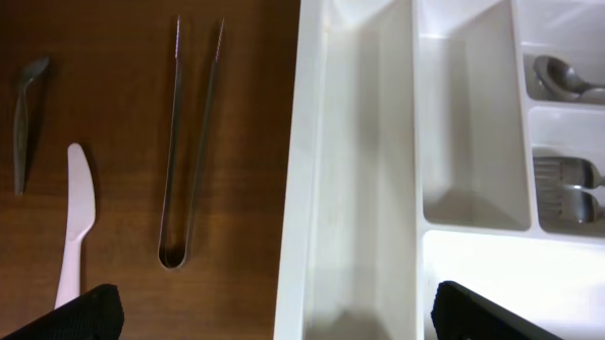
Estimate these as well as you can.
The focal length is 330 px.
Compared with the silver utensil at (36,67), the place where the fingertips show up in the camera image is lower.
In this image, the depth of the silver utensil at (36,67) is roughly 29.8 cm.
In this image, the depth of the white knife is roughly 26.7 cm.
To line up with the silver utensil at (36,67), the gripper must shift left.
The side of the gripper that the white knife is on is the left.
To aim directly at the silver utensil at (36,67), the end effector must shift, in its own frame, up.
